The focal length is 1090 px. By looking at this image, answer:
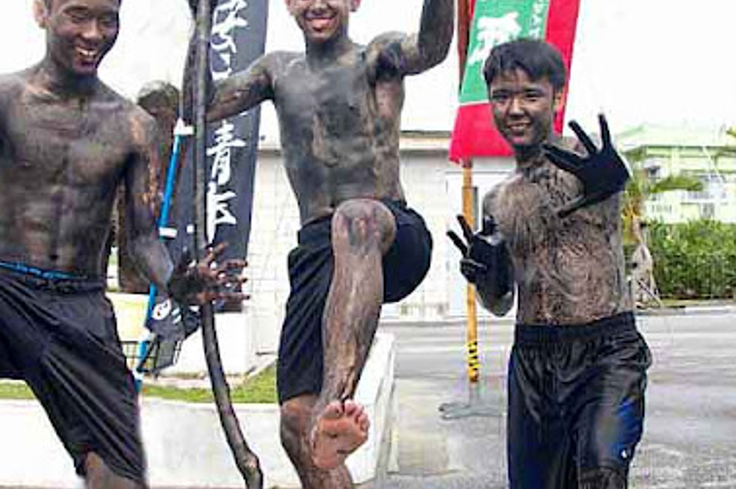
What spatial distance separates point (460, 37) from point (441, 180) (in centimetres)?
1266

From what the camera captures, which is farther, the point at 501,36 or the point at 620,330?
the point at 501,36

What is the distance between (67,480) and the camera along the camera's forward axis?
641cm

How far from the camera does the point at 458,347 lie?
1639 centimetres

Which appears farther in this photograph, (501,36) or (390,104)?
(501,36)

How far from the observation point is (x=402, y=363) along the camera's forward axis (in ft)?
46.4

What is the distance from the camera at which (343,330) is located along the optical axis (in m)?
3.19

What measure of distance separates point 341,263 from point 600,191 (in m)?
0.85

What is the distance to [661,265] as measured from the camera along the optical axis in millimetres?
27688

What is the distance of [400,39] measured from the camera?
12.0 ft

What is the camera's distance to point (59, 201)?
10.9 feet

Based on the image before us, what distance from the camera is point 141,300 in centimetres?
983

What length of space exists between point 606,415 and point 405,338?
1509 centimetres

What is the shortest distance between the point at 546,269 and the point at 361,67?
37.4 inches

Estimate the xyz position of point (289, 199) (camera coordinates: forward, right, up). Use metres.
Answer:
(18.45, -1.34, 0.76)

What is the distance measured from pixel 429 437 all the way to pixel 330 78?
503cm

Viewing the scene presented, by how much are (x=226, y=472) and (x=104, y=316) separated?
3.11 m

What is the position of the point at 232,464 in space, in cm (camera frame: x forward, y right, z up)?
(629, -77, -126)

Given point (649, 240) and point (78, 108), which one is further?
point (649, 240)

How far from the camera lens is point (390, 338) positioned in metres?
10.9

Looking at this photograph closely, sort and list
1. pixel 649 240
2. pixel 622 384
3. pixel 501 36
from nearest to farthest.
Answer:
pixel 622 384 → pixel 501 36 → pixel 649 240

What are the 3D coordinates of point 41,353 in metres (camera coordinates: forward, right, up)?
(3.23, -0.96, -0.32)

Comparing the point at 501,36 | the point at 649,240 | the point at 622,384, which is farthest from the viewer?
the point at 649,240
